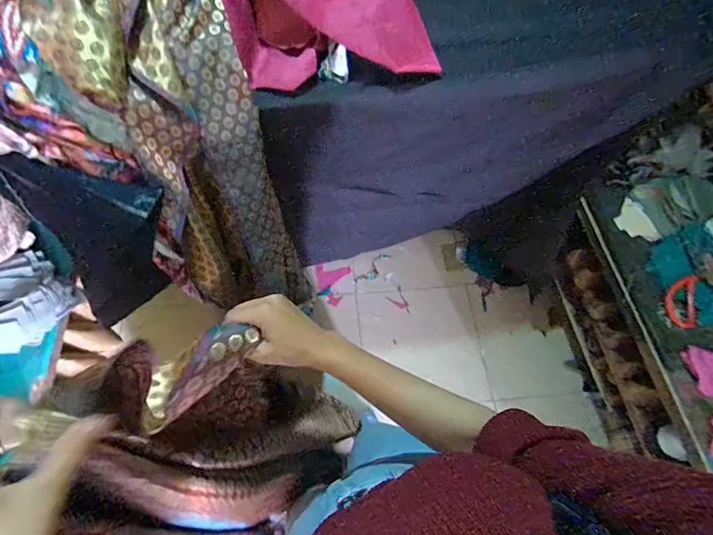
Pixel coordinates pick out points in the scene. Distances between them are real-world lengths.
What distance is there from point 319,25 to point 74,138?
1.283 feet

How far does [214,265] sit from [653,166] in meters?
0.948

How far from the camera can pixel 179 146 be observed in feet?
2.060

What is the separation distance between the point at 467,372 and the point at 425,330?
18.5cm

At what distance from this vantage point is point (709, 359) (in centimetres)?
76.5

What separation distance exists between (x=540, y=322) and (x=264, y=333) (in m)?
1.169

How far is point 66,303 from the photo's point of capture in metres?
0.735

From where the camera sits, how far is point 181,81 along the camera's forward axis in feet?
1.913

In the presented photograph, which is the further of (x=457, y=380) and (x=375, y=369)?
(x=457, y=380)

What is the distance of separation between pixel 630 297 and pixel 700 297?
109 millimetres

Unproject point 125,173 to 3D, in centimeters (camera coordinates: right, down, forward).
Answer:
(-34.2, -13.9, 59.9)

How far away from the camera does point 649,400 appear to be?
2.819 ft

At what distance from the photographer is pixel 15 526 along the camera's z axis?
8.69 inches

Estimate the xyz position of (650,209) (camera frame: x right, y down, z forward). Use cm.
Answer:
(60.2, -11.8, 88.4)

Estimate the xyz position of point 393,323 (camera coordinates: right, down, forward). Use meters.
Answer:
(0.120, 0.186, 1.390)

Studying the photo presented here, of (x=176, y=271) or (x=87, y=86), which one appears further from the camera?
(x=176, y=271)

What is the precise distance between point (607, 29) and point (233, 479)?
1.126 metres

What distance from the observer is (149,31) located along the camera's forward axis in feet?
1.811

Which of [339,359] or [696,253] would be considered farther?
[696,253]

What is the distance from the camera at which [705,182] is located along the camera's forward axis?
92.0 centimetres

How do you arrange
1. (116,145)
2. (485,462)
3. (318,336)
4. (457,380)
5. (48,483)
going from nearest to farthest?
(48,483) → (485,462) → (318,336) → (116,145) → (457,380)

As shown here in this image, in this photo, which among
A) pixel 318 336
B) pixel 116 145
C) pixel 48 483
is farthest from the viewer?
pixel 116 145

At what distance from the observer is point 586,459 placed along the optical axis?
14.23 inches
